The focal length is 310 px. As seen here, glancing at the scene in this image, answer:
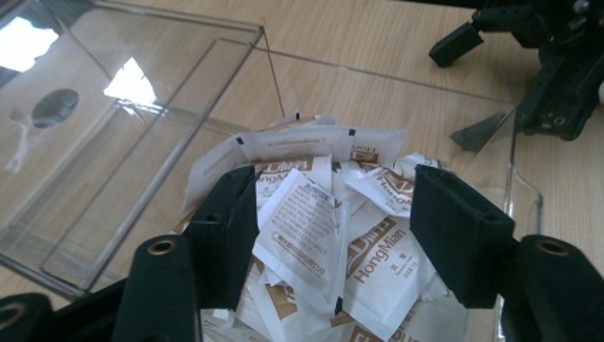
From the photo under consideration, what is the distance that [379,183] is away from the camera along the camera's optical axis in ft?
0.542

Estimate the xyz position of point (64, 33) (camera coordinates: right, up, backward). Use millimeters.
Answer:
(-185, 108, -239)

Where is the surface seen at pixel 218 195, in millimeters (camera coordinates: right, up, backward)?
(-23, -7, -83)

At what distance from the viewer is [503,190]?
128 mm

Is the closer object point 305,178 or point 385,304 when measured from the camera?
point 385,304

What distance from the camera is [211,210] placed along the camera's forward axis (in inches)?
2.99

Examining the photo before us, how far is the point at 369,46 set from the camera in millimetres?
315

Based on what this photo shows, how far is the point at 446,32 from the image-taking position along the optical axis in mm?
314

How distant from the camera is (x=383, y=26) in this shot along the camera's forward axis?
12.90 inches

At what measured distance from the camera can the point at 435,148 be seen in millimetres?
233

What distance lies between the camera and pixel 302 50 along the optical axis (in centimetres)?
32.2

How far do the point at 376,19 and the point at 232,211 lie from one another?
32.6 centimetres

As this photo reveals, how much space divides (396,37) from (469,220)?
11.43 inches

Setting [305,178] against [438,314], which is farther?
[305,178]

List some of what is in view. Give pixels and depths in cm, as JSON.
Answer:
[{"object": "box", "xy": [107, 143], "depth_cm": 28.6}]

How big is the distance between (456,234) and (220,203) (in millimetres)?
61

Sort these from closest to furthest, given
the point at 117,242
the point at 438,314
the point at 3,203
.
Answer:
the point at 117,242, the point at 438,314, the point at 3,203

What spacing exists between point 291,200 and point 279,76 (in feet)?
0.251
